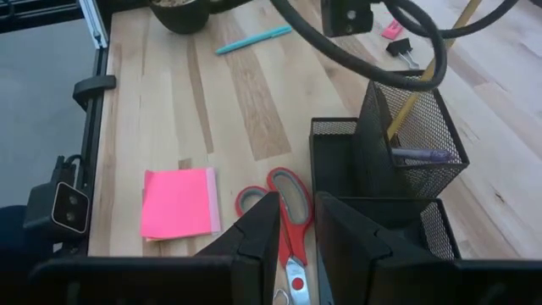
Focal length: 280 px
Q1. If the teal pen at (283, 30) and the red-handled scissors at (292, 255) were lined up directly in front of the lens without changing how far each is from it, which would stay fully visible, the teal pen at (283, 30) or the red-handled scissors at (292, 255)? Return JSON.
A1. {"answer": "the red-handled scissors"}

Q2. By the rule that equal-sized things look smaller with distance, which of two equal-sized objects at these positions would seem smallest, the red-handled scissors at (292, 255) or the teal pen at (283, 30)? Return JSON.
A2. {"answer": "the teal pen"}

